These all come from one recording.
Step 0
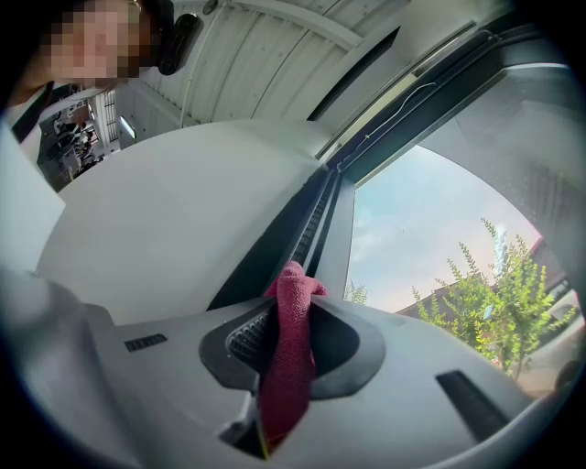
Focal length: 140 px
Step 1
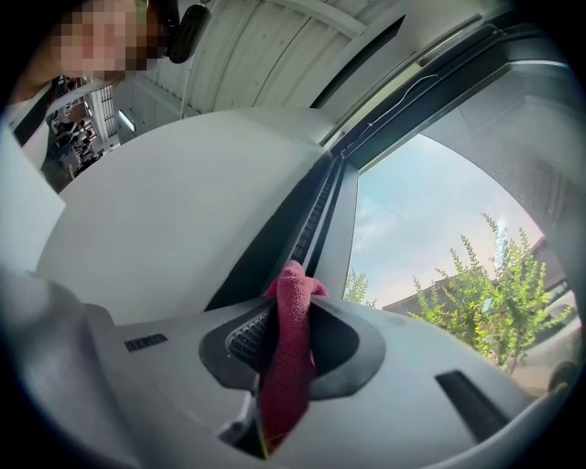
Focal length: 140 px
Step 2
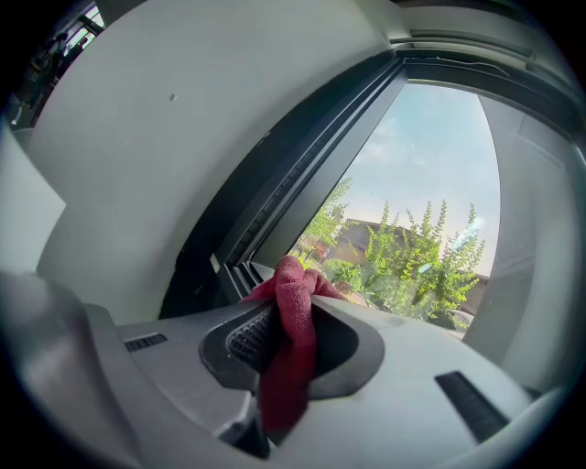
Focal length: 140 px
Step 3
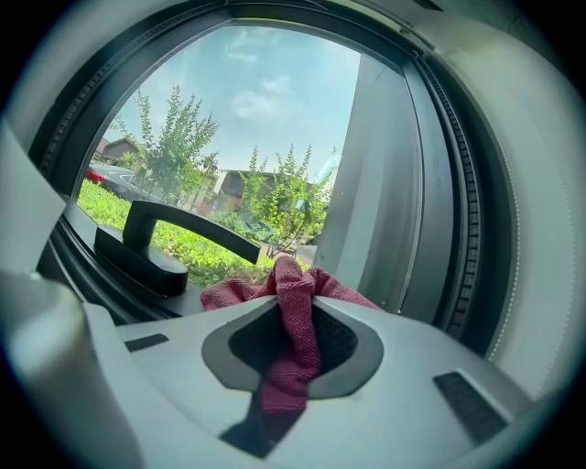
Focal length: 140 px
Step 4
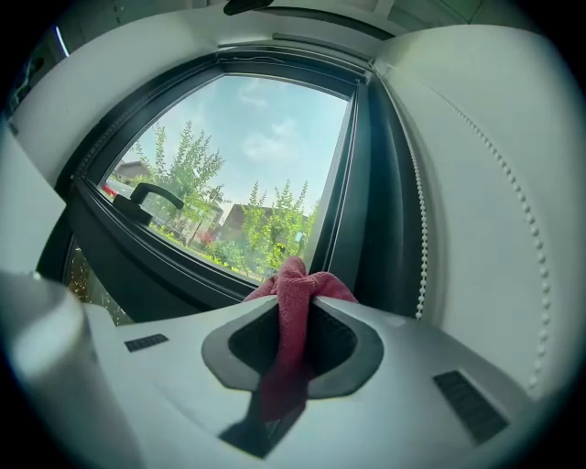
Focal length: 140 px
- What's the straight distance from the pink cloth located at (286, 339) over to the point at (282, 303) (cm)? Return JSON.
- {"result_cm": 2.6}
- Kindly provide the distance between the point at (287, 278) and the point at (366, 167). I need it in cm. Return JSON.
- {"result_cm": 17.4}
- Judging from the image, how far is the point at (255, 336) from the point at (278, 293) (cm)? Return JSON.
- {"result_cm": 3.3}
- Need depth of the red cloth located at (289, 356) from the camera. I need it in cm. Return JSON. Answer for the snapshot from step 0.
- {"result_cm": 7.8}
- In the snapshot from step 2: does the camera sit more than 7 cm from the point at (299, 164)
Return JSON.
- {"result": true}
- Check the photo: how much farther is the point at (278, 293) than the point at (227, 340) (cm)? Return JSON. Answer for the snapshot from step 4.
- {"result_cm": 4.7}
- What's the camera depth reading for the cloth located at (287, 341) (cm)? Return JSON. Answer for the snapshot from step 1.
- {"result_cm": 8.2}
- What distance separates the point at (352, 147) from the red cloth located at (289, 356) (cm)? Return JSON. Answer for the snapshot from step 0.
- {"result_cm": 42.9}
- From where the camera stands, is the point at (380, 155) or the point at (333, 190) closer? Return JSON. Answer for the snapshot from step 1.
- {"result": "point at (333, 190)"}
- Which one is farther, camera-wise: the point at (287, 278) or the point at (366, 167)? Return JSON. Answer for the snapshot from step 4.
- {"result": "point at (366, 167)"}
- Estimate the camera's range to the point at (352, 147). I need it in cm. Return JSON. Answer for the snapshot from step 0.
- {"result_cm": 32.8}
